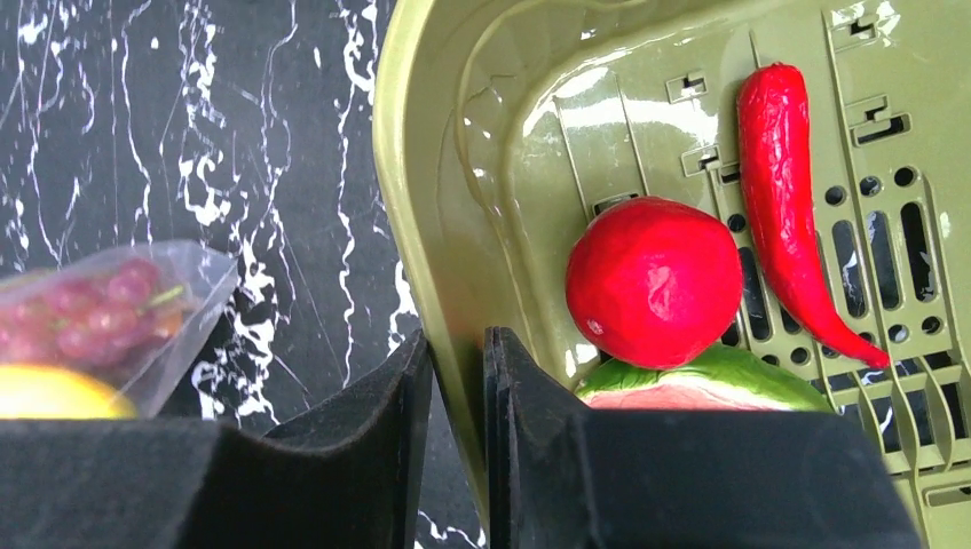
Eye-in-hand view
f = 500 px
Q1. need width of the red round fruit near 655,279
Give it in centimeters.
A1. Around 6.9 cm, I'd say.

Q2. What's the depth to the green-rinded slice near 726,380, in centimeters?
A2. 22.0 cm, roughly.

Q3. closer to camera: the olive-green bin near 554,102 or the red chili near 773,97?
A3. The red chili.

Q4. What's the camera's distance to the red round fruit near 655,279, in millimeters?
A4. That's 188 mm.

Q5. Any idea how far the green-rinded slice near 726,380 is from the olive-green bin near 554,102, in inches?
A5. I get 6.0 in.

